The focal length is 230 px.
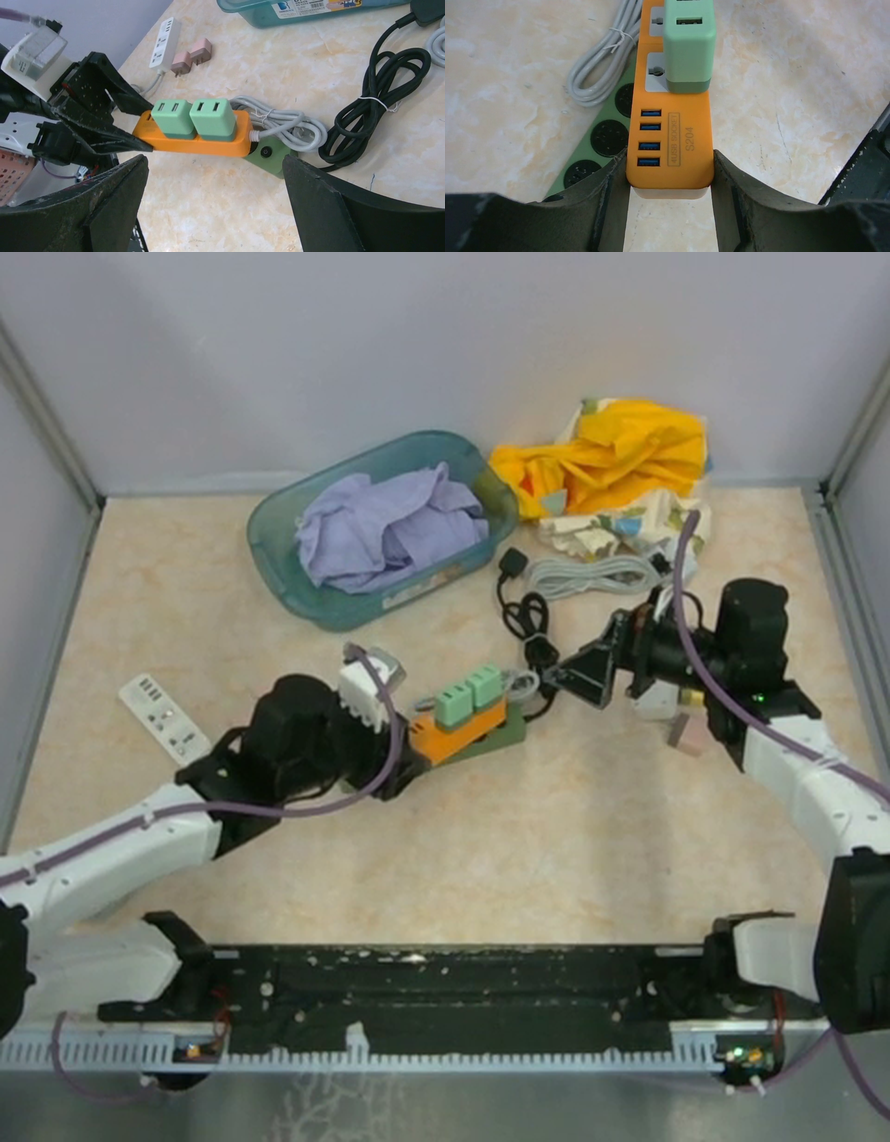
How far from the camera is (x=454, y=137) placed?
216 mm

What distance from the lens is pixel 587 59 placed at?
255 mm

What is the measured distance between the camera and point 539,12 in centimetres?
25.4

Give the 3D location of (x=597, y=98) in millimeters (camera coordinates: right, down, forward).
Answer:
(-82, -31, 251)

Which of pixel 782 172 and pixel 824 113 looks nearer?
pixel 782 172

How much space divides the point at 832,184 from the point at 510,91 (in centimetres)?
40.5

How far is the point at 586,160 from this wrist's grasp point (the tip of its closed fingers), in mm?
100

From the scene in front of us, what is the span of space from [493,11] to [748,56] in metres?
0.31

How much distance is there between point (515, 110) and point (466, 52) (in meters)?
0.08

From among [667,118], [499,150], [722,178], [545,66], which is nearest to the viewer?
[722,178]

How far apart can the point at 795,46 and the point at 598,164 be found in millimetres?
312

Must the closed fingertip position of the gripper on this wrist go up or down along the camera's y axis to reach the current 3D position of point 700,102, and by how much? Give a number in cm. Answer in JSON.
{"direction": "up", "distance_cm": 3.4}

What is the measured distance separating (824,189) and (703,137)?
26.1 centimetres

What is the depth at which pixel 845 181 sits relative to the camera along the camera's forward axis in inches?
11.91

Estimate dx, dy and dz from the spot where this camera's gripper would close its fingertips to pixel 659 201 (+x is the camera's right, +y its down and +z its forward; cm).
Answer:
(-1.3, 6.3, 9.8)

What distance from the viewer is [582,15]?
0.867 ft

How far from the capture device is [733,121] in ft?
0.93

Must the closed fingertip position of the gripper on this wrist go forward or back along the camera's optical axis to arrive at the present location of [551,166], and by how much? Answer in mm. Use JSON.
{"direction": "forward", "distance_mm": 81}

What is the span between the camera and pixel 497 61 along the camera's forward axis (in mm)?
236

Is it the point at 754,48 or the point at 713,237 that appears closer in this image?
the point at 713,237

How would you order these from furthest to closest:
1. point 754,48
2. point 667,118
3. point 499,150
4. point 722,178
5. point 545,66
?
point 754,48
point 545,66
point 499,150
point 667,118
point 722,178

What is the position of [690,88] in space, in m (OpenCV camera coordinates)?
(0.011, -0.022, 0.132)

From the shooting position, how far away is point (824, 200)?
0.29 meters

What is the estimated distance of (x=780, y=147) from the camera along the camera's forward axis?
292 mm

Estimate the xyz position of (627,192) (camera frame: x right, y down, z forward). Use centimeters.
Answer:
(-2.4, 3.7, 12.5)

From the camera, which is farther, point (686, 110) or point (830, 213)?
point (686, 110)

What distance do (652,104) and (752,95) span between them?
0.660ft
